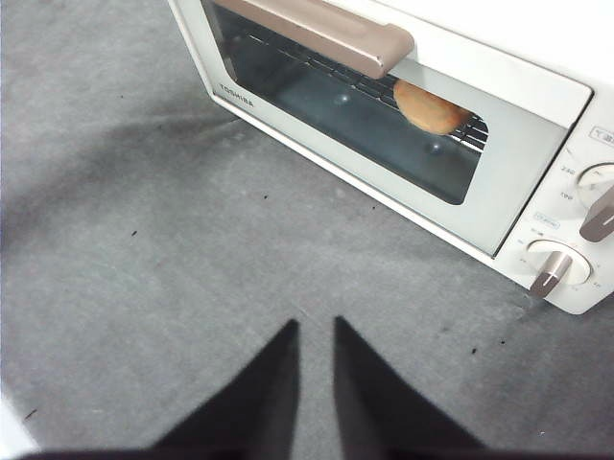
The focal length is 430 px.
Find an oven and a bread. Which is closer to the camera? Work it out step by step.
Oven: at (508, 198), depth ≈ 24.8 cm
Bread: at (436, 115), depth ≈ 27.5 cm
Depths: 24.8 < 27.5
Closer to the camera: oven
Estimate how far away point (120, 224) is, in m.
0.399
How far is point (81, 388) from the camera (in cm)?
33.2
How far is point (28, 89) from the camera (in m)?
0.501
